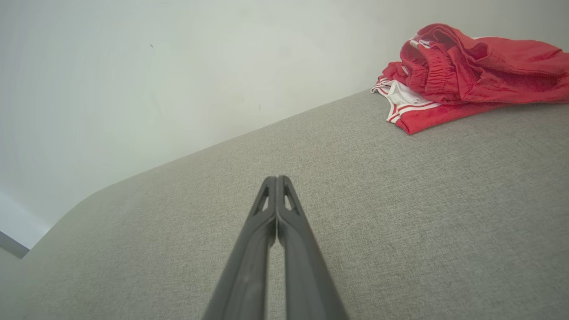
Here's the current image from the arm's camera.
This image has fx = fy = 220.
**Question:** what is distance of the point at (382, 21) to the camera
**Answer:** 49.7 cm

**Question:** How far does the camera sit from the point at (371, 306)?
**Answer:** 14.8 cm

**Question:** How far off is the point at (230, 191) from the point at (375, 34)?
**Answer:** 51.2 cm

